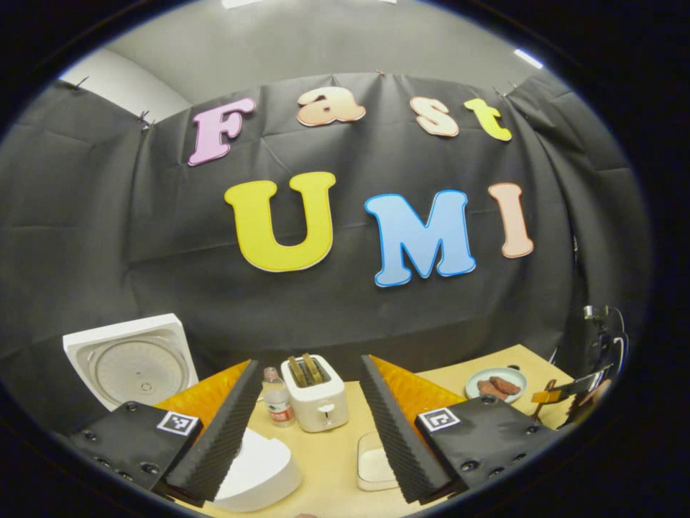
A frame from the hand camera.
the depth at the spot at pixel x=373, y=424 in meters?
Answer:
0.484
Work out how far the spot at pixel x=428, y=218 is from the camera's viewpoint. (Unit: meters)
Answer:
0.709
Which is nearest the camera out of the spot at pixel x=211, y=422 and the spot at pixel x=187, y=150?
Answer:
spot at pixel x=211, y=422
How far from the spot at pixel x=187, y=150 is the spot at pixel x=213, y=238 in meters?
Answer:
0.461
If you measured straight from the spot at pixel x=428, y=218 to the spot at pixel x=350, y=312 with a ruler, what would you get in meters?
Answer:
0.428
